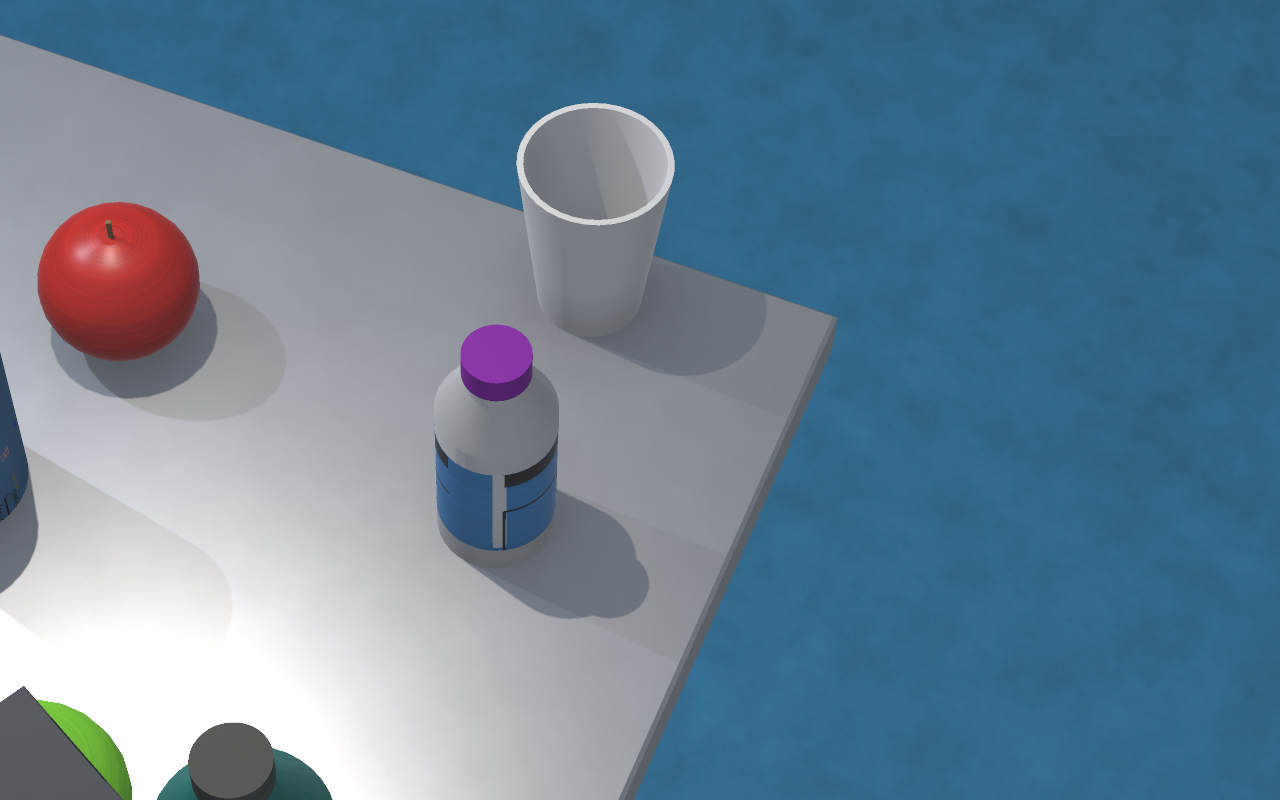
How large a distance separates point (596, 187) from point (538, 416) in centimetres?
17.4

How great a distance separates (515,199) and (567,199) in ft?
3.880

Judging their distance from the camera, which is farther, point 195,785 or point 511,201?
point 511,201

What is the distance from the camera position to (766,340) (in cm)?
131.5

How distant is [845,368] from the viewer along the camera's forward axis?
2.390 meters

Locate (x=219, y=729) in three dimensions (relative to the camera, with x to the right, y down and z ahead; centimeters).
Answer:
(-14.9, 11.7, 98.3)

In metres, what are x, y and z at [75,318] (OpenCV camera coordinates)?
(-0.254, -0.037, 1.247)

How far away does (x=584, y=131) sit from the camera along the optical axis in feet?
4.179

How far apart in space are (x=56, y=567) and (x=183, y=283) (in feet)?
0.461

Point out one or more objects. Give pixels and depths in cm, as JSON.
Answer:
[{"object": "bottle", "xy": [496, 451], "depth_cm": 116.3}]

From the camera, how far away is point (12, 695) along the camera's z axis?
948 mm

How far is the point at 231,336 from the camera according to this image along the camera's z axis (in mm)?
1303

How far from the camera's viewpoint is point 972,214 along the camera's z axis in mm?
2493

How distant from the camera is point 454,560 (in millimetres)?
1238

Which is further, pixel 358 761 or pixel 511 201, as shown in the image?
pixel 511 201

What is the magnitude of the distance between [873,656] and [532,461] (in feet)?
3.588

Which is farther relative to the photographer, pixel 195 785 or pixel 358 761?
pixel 358 761

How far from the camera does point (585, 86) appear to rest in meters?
2.560
